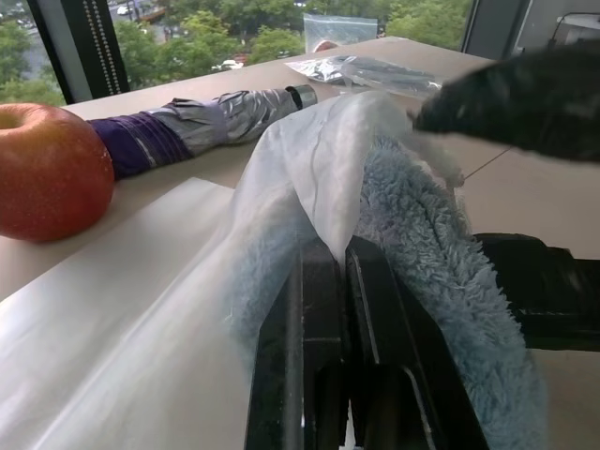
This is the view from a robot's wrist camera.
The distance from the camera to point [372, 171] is 103 mm.
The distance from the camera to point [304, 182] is 109 mm.
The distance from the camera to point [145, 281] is 222 mm.
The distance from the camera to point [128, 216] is 270 mm.
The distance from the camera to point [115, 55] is 711 mm.
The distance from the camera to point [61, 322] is 194 mm.
